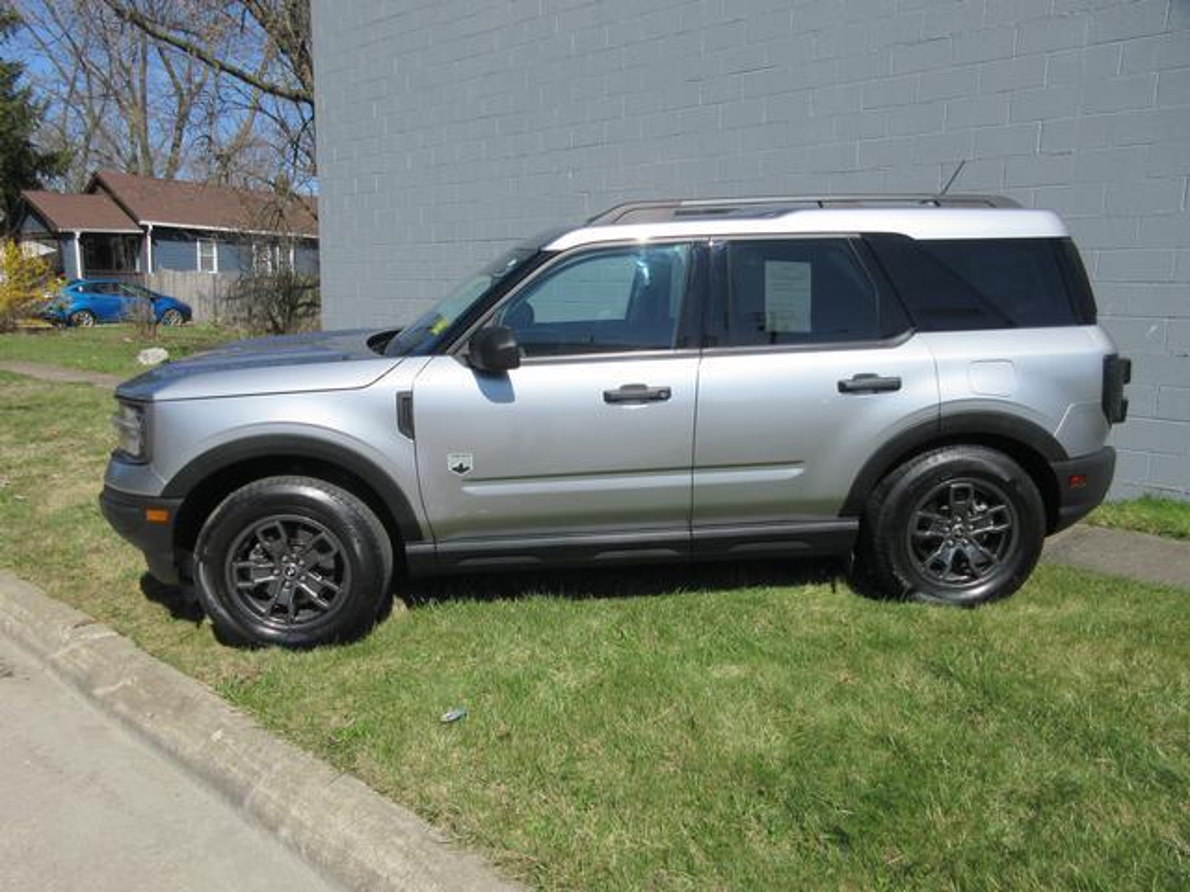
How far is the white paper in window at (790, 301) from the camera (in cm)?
434.0
